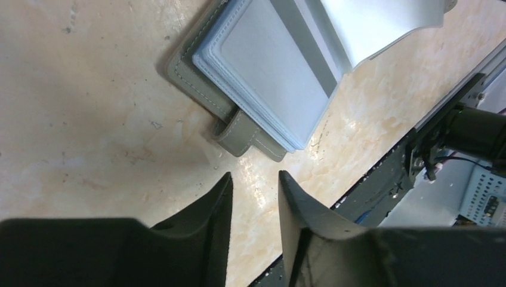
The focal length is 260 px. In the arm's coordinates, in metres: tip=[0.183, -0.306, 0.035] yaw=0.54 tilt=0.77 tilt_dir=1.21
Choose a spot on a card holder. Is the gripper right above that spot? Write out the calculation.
Card holder: at (237, 134)
Spot straight below the gripper: (236, 162)
Offset right in the picture ~ -0.005 m
Offset up in the picture ~ 0.024 m
Picture right, in the arm's axes = (cos(yaw), sin(yaw)) = (cos(0.54), sin(0.54)) = (0.858, 0.514)
Picture up, in the arm's axes = (-sin(yaw), cos(yaw)) = (-0.514, 0.858)
Move = offset right * picture right + offset up * picture up = -0.005 * (0.858, 0.514) + 0.024 * (-0.514, 0.858) = (-0.017, 0.018) m
Goal = tip + move = (0.183, -0.306) + (-0.017, 0.018) = (0.166, -0.288) m
Length of the move = sqrt((-0.017)**2 + 0.018**2) = 0.025 m
Lined up (within 0.02 m)? 0.025 >= 0.02, so no
